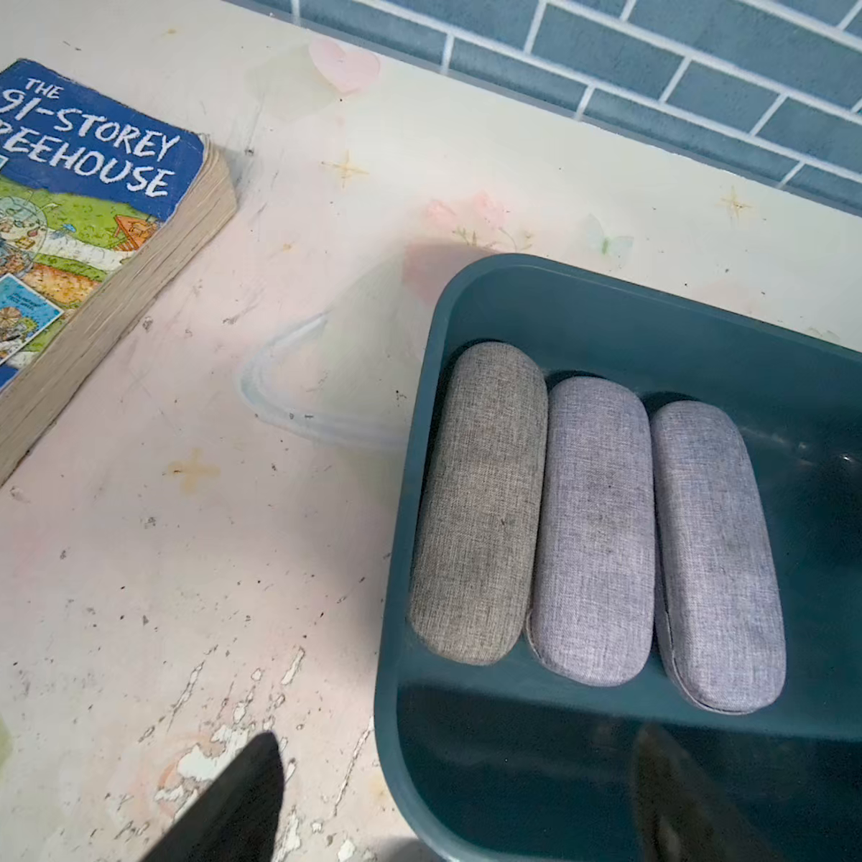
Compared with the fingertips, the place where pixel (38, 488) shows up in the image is higher.
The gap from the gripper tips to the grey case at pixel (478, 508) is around 14.4 centimeters.
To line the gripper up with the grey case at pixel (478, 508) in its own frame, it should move 0.9 centimeters right and 4.1 centimeters down.
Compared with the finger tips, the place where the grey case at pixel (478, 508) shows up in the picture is higher.
